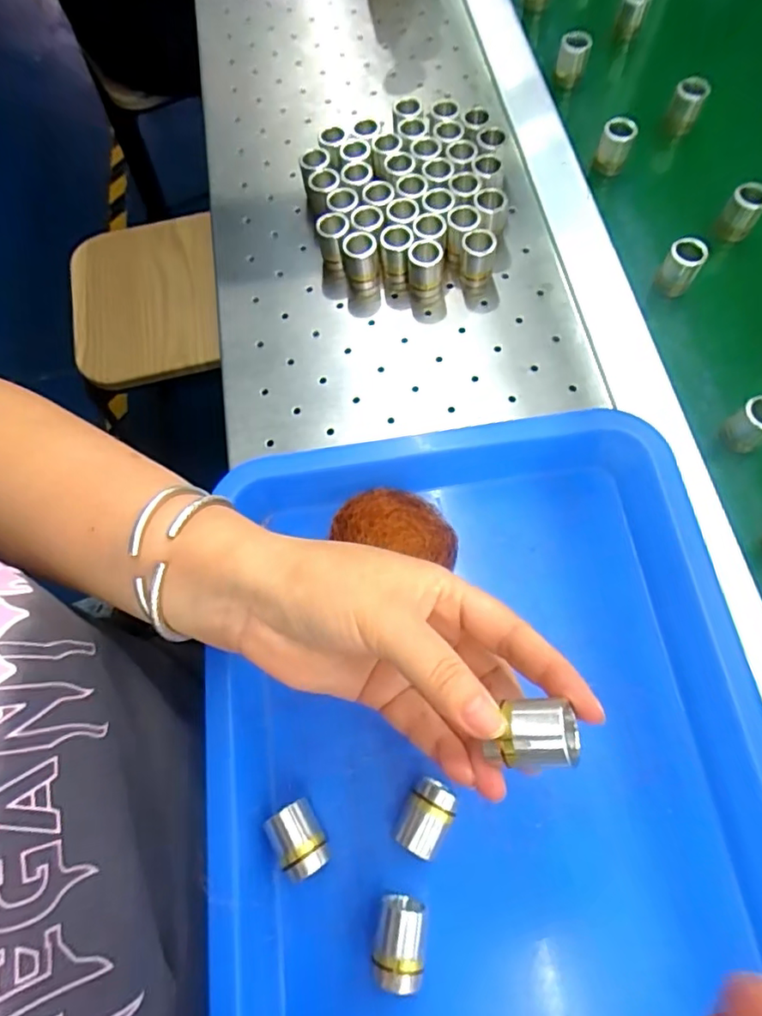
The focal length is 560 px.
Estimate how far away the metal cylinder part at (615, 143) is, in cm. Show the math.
Edge pixels: (626, 117), (601, 175)
Actual size ≈ 4.7 cm
Apparent size = √((626 - 601)² + (175 - 117)²) = 63 px
Distance from the camera = focal length × actual size / apparent size = 560 × 4.7 / 63 = 41.8 cm
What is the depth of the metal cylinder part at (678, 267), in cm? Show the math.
Edge pixels: (699, 239), (662, 294)
Actual size ≈ 4.5 cm
Apparent size = √((699 - 662)² + (294 - 239)²) = 66 px
Distance from the camera = focal length × actual size / apparent size = 560 × 4.5 / 66 = 38.2 cm
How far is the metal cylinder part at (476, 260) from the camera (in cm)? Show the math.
Edge pixels: (481, 228), (476, 291)
Actual size ≈ 4.3 cm
Apparent size = √((481 - 476)² + (291 - 228)²) = 63 px
Distance from the camera = focal length × actual size / apparent size = 560 × 4.3 / 63 = 38.2 cm
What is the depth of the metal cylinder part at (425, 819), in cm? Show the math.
Edge pixels: (444, 784), (406, 851)
Actual size ≈ 3.6 cm
Apparent size = √((444 - 406)² + (851 - 784)²) = 77 px
Distance from the camera = focal length × actual size / apparent size = 560 × 3.6 / 77 = 26.2 cm
